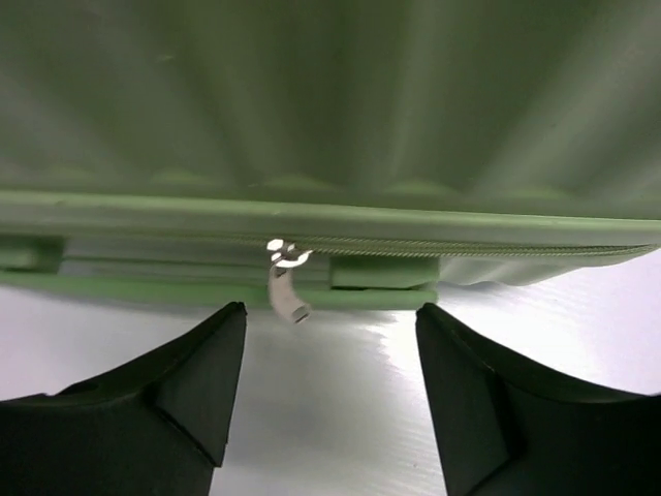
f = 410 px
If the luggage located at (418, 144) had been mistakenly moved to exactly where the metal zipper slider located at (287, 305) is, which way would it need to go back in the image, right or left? Right
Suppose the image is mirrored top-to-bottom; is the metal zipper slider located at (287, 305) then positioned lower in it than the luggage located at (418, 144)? No
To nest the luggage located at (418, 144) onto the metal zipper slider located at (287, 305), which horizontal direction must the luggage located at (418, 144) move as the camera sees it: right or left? Left
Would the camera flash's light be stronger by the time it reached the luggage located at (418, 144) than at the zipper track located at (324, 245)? Yes
